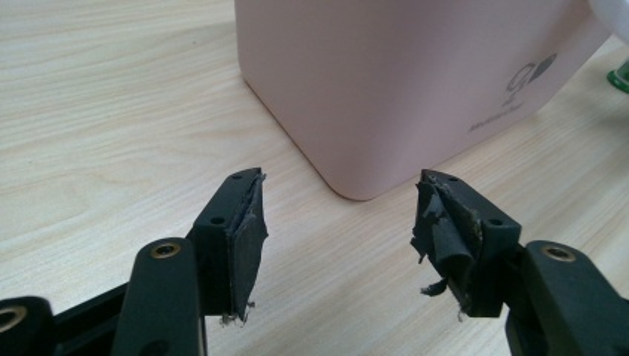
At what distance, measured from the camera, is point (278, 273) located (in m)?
0.15

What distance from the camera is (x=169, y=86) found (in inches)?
8.73

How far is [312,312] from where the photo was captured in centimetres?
14.3

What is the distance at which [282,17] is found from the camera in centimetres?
15.8

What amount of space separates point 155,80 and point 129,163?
0.08 meters

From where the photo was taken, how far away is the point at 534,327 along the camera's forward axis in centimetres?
6.3

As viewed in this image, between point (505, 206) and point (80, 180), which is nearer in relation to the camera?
point (80, 180)

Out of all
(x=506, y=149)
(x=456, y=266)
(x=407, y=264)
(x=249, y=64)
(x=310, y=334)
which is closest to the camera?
(x=456, y=266)

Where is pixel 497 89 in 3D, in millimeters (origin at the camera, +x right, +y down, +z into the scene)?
(95, -46, 166)

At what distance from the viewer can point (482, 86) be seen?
0.497ft

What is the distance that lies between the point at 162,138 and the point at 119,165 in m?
0.03

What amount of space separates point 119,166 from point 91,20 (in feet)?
0.54

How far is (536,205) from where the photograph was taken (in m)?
0.20

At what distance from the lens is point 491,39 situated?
0.402 ft

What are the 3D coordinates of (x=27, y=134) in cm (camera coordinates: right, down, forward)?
(-16.2, -2.5, 18.1)

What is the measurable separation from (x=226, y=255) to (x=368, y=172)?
0.343 feet

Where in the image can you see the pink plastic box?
(386,82)

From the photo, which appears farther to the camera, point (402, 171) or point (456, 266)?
point (402, 171)
